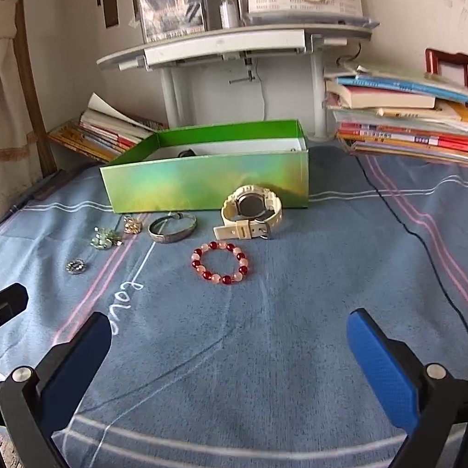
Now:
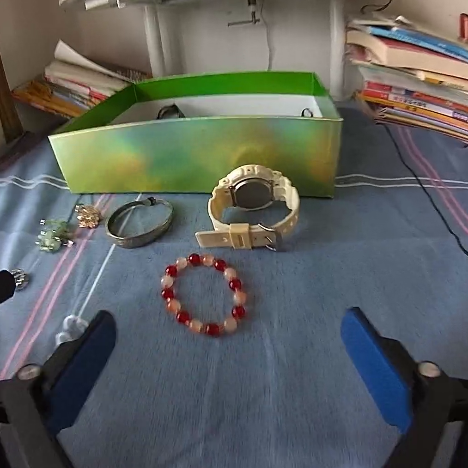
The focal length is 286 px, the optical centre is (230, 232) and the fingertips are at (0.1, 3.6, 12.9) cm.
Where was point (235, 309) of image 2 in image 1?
[241, 268]
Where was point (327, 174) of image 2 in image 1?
[303, 190]
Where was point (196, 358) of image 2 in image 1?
[216, 297]
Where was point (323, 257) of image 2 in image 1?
[299, 241]
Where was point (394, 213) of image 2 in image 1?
[355, 214]
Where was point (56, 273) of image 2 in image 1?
[110, 260]
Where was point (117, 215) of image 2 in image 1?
[155, 224]
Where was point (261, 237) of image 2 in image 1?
[257, 229]
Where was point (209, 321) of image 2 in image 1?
[225, 275]
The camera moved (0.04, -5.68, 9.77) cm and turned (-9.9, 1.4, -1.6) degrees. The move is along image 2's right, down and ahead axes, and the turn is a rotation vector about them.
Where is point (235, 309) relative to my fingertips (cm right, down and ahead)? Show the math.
In image 1: (241, 268)
Lens distortion: small
Without the rotation = (241, 268) rotated by (9.9, -1.4, 1.6) degrees = (234, 219)
Parallax in y = 219 - 309 = -90 px
Pixels from centre = 219 - 232 = -13 px
Depth = (focal length * move down - pixels from centre * move ahead) / parallax = (286 * (-5.68) - (-13) * 9.77) / (-90) = (-1624.48 - (-127.01)) / (-90) = -1497.47 / (-90) = 16.6 cm
Right of the camera = (x - centre x) * depth / focal length = (235 - 230) * 16.6 / 286 = 0.3 cm
Down from the camera = (y - centre y) * depth / focal length = (309 - 232) * 16.6 / 286 = 4.5 cm
From the fingertips = (right, down, depth) - fingertips = (0.3, 4.5, 16.6) - (0.1, 3.6, 12.9) = (0.2, 0.9, 3.7) cm
Is that point where the fingertips would close? no
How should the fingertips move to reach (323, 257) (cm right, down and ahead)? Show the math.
In image 1: (299, 241)
Lens distortion: small
Without the rotation = (299, 241) rotated by (9.9, -1.4, 1.6) degrees = (293, 193)
Parallax in y = 193 - 257 = -64 px
Pixels from centre = 193 - 232 = -39 px
Depth = (focal length * move down - pixels from centre * move ahead) / parallax = (286 * (-5.68) - (-39) * 9.77) / (-64) = (-1624.48 - (-381.03)) / (-64) = -1243.45 / (-64) = 19.4 cm
Right of the camera ≈ 6.6 cm
Down from the camera ≈ 1.8 cm
From the fingertips = (right, down, depth) - fingertips = (6.6, 1.8, 19.4) - (0.1, 3.6, 12.9) = (6.5, -1.8, 6.5) cm
Is that point where the fingertips would close? no
